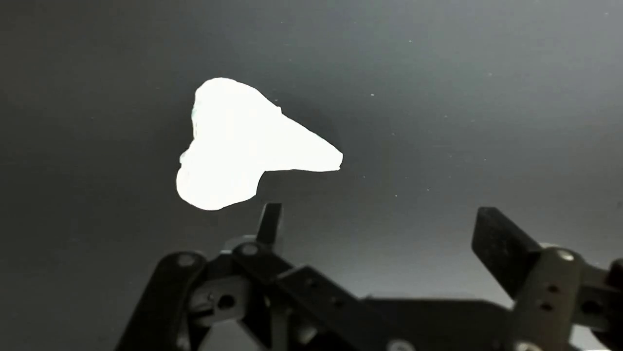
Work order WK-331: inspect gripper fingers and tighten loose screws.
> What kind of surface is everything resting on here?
It is a plain, smooth, dark grey or black surface with a few tiny pale specks.
> Estimate how far from the lens the cloth near <229, 146> is. (Unit: mm) A rough figure will do.
About 463 mm
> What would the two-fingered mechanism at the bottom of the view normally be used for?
Gripping and picking up objects
> distance camera pixel <105, 243>
(Unit: mm) A rough figure will do.
About 548 mm
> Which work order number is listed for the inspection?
WK-331
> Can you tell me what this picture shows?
A flat-looking, irregular bright white shape lies on a dark surface, with the black fingers of a gripper reaching in from the bottom edge.
